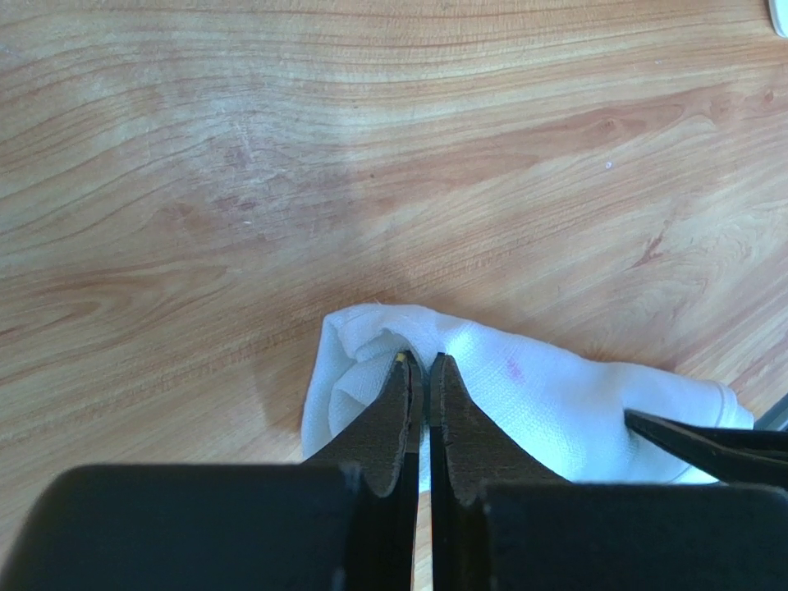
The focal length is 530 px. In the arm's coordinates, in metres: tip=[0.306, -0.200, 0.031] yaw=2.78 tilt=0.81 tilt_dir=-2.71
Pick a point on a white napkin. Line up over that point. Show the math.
White napkin: at (551, 395)
Going straight down, the gripper lands at: (379, 339)
Error right in the image ≈ 0.054 m
Error up in the image ≈ -0.026 m
Image right, in the arm's axes = (cos(yaw), sin(yaw)) = (cos(2.78), sin(2.78)) = (-0.935, 0.354)
Image up, in the arm's axes = (-sin(yaw), cos(yaw)) = (-0.354, -0.935)
Move = error right · image right + error up · image up = 0.054 · (-0.935, 0.354) + (-0.026) · (-0.354, -0.935) = (-0.041, 0.043) m
Goal = tip + move = (0.306, -0.200) + (-0.041, 0.043) = (0.265, -0.157) m
Length of the move = √((-0.041)² + 0.043²) = 0.059 m
Lined up before the move (within 0.02 m)? 0.059 ≥ 0.02, so no
